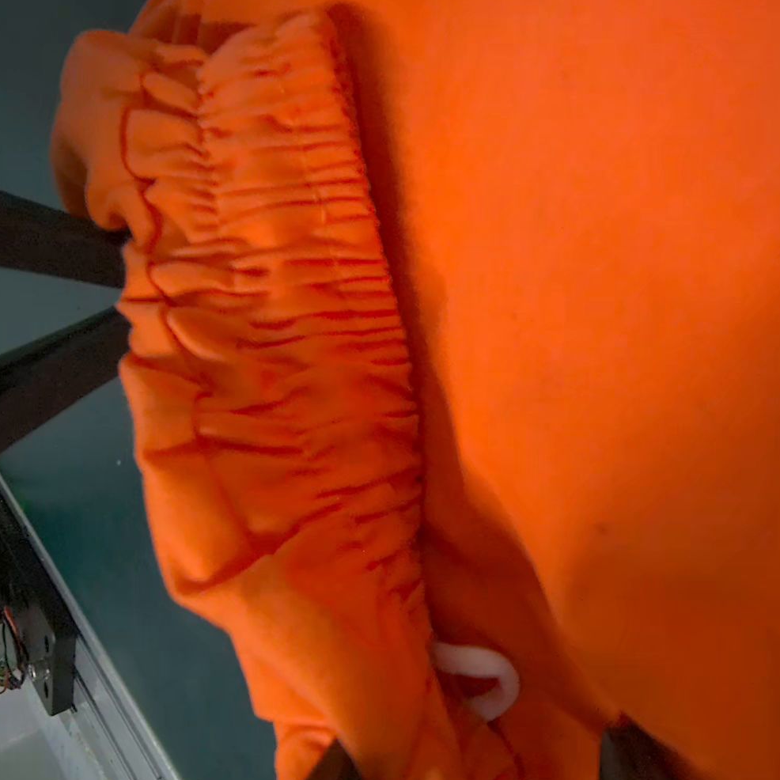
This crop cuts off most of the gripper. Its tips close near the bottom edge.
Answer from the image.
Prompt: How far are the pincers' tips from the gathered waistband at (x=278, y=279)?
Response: approx. 89mm

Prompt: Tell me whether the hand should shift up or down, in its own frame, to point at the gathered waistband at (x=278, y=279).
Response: up

